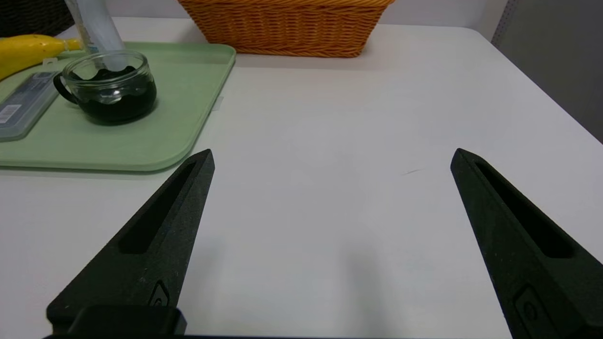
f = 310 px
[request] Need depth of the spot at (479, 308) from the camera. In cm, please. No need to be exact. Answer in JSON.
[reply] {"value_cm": 18}
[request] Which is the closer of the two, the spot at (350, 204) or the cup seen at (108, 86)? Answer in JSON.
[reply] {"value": "spot at (350, 204)"}
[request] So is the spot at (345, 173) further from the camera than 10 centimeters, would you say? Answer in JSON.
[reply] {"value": true}
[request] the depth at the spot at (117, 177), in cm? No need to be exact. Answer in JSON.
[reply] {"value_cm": 26}
